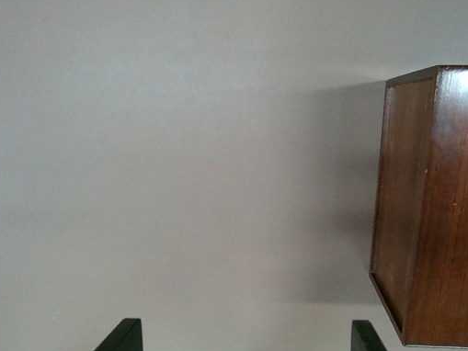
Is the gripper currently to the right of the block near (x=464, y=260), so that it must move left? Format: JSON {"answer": false}
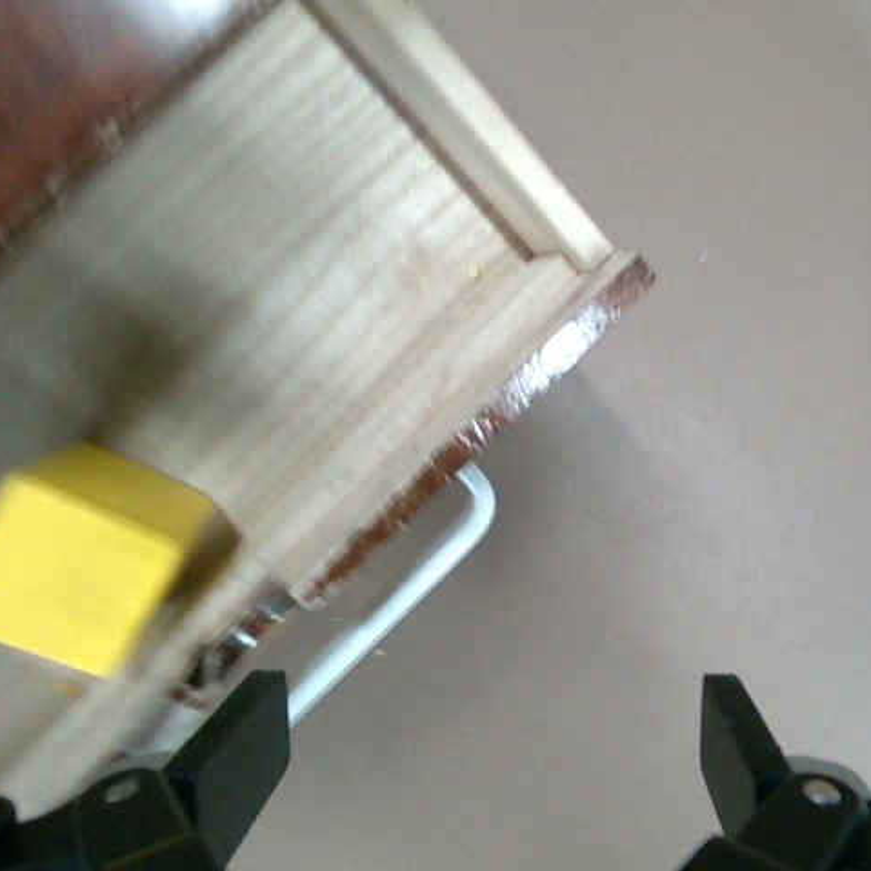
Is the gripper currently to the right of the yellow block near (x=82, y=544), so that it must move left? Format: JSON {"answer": true}
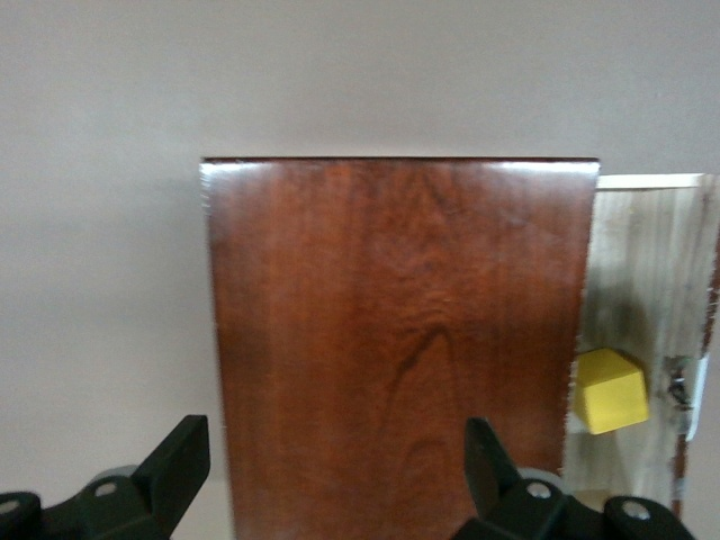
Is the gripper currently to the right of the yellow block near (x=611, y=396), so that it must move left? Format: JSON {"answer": false}
